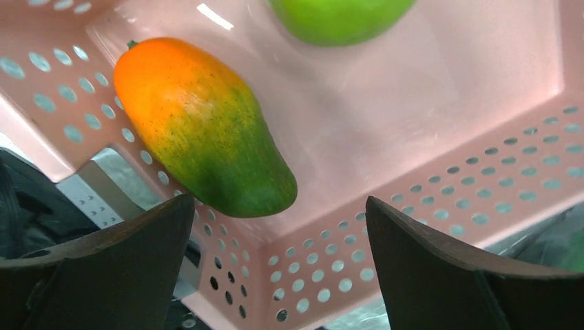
The gap between the jaw tips and the green apple at (339, 30) is about 3.3in.
